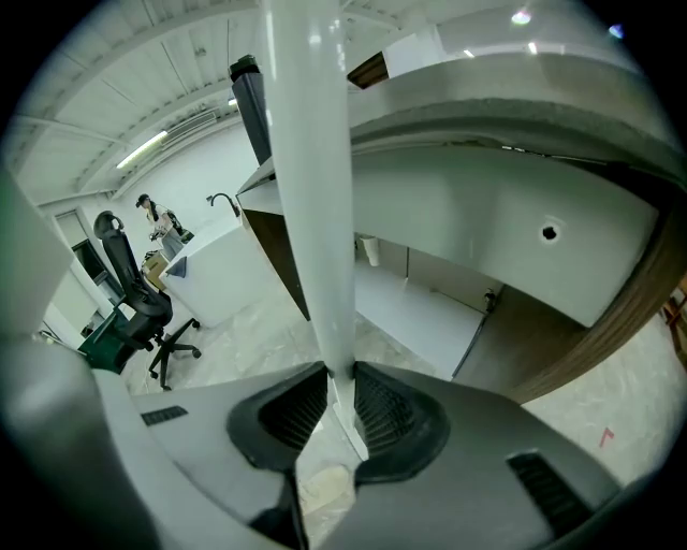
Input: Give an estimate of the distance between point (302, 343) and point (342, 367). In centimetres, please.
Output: 84.4 cm
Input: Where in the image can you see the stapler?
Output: I can't answer that: there isn't a stapler in the photo.
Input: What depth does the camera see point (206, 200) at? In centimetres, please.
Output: 280.3 cm
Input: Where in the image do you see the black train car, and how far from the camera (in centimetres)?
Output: I can't answer that: there isn't a black train car in the photo.
